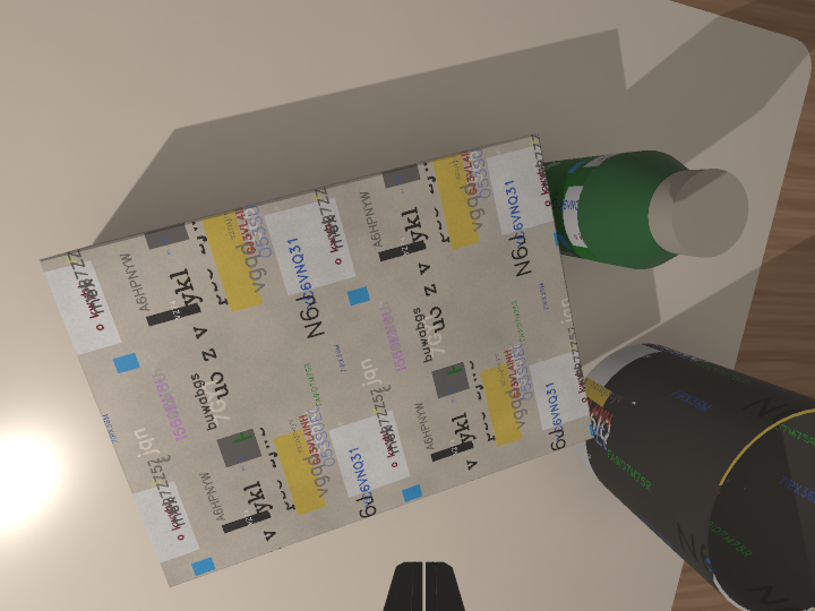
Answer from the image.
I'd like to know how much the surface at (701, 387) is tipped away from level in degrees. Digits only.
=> 89
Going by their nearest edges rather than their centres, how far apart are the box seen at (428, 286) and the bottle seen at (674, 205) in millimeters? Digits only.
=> 6
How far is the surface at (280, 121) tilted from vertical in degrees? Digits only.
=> 90
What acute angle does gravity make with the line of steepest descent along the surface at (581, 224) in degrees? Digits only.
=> 0
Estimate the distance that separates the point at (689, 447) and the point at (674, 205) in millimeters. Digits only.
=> 111
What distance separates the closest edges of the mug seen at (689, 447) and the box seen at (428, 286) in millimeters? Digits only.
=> 23
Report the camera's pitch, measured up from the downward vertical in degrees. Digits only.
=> 17
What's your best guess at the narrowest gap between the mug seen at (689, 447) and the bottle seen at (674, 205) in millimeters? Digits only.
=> 68
